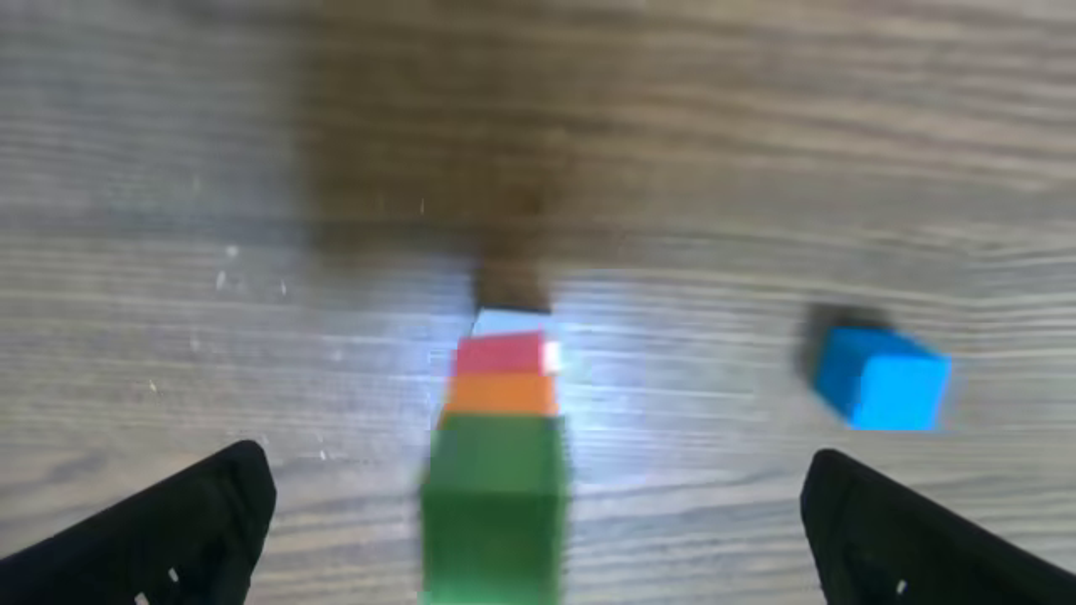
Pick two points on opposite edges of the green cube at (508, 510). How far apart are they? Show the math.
True span ~ 2.3 cm
Edges: (422, 510), (565, 510)
Span in pixels = 565 - 422 = 143 px
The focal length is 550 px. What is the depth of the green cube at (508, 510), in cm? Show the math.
Depth = focal length * true span / span in pixels = 550 * 2.3 / 143 = 8.8 cm
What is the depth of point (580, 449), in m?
0.207
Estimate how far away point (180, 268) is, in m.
0.186
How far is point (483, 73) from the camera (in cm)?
16.9
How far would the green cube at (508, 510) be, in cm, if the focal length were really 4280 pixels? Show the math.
Depth = focal length * true span / span in pixels = 4280 * 2.3 / 143 = 68.8 cm
